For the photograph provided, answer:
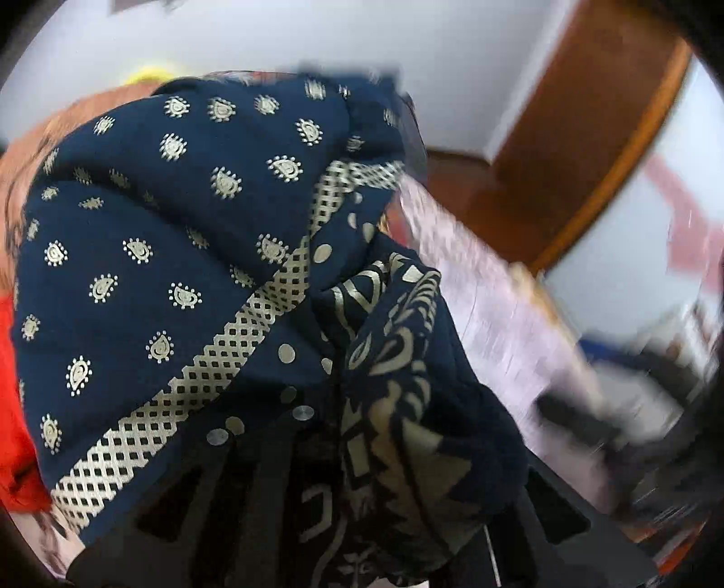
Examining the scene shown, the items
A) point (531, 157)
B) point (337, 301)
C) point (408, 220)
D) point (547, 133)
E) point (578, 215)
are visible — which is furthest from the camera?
point (531, 157)

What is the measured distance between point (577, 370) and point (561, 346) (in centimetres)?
3.2

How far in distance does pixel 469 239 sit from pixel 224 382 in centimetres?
30.1

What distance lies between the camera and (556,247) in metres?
0.907

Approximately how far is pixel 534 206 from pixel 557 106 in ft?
2.355

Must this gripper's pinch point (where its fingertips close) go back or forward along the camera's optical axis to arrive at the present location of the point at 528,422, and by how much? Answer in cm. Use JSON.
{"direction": "forward", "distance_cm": 3.1}

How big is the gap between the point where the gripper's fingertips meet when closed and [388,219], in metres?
0.217

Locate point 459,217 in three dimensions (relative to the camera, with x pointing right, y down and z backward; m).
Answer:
(0.477, -0.368, -1.283)

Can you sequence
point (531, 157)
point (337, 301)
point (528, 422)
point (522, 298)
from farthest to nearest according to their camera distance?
1. point (531, 157)
2. point (522, 298)
3. point (528, 422)
4. point (337, 301)

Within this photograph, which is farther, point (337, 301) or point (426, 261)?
point (426, 261)

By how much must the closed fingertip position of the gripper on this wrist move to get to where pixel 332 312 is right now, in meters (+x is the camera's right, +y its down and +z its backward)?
(-0.014, -0.025, 0.002)

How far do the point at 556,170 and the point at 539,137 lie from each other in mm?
249

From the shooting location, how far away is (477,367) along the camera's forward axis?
0.603 feet

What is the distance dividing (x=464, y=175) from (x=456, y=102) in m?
0.496

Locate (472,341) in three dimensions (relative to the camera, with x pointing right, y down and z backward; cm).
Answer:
(8.3, 3.7, -19.7)

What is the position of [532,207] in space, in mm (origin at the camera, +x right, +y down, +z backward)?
(1119, -553, -1525)

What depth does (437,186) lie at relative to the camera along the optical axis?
1408 mm

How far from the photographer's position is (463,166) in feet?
5.632

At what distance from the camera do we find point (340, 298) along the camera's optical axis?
0.419ft

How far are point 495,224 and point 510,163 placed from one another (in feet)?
2.158

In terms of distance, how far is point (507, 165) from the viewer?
63.94 inches

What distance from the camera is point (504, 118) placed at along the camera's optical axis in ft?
4.896

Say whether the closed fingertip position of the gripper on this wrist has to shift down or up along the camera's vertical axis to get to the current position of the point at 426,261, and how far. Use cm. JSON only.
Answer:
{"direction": "up", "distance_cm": 6.5}

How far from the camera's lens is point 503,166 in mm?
1657

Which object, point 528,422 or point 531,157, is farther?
point 531,157

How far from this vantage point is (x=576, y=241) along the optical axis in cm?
84.8
